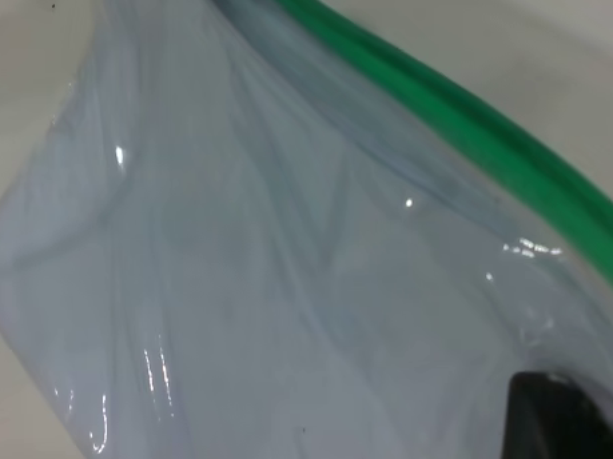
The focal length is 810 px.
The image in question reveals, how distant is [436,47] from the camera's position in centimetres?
34.7

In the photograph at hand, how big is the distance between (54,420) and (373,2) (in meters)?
0.223

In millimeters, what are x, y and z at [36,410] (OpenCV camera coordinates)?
(-105, 71, 315)

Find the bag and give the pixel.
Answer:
[243,279]

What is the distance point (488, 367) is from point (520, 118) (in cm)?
10.9

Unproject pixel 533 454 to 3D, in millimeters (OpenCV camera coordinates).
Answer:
(28, 28, 104)

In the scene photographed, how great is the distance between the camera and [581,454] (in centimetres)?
10.2

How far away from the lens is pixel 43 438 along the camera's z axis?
0.313m

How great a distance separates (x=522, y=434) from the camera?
0.110m

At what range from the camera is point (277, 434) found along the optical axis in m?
0.273

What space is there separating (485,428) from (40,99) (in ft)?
0.816

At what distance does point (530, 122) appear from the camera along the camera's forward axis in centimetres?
32.2

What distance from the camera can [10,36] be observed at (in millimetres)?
415

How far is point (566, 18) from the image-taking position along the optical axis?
1.106 feet
